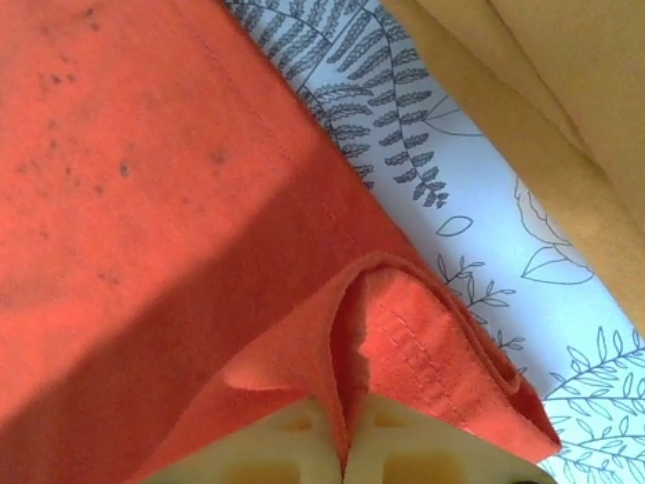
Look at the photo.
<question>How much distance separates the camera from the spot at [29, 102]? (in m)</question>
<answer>0.177 m</answer>
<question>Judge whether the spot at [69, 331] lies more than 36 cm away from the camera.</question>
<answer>No</answer>
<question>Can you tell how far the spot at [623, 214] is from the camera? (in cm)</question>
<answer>10.6 cm</answer>
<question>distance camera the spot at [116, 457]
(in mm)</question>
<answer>192 mm</answer>
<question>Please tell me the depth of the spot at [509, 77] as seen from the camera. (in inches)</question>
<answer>4.0 in</answer>
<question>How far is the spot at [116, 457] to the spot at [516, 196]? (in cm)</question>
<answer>16.0 cm</answer>
